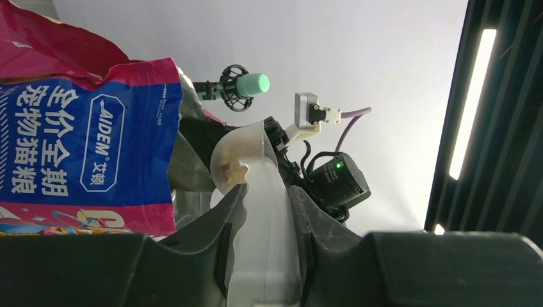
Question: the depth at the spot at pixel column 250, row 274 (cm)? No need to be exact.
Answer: Roughly 9 cm.

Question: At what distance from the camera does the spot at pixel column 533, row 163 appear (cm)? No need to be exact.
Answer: Roughly 176 cm.

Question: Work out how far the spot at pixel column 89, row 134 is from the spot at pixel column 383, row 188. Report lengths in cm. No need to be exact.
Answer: Roughly 85 cm.

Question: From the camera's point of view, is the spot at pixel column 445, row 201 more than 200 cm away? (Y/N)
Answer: Y.

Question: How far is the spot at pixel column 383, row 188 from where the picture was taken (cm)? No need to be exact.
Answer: Roughly 89 cm.

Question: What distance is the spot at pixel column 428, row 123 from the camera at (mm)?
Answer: Roughly 805 mm.

